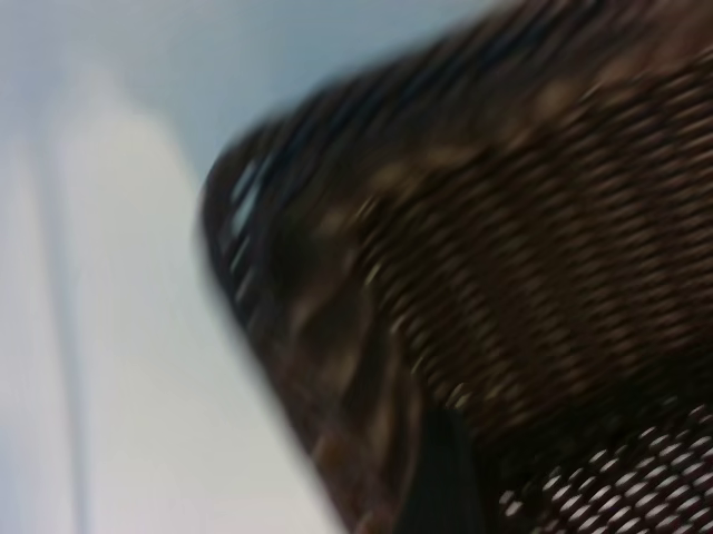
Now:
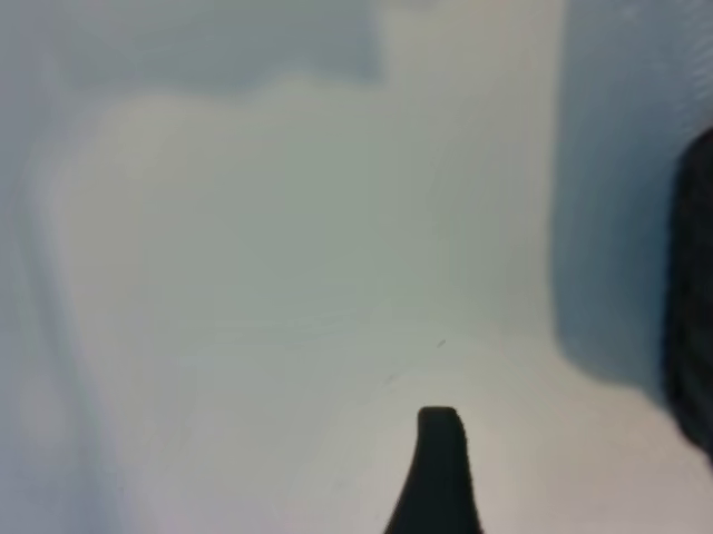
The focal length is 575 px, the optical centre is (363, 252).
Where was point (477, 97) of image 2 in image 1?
out of view
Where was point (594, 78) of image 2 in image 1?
out of view
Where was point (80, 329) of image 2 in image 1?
out of view
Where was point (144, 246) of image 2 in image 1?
out of view
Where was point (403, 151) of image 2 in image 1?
out of view
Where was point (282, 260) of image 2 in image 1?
out of view
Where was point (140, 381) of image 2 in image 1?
out of view
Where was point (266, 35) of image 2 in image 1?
out of view
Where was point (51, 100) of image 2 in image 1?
out of view
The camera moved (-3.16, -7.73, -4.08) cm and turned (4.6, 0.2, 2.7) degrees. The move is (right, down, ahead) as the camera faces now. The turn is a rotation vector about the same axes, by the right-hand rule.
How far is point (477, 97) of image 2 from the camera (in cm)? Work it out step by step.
Match in image 1: out of view, so can't triangulate
Estimated depth ≈ 20.5 cm
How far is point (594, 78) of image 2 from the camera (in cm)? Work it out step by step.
Match in image 1: out of view, so can't triangulate
Estimated depth ≈ 21.0 cm
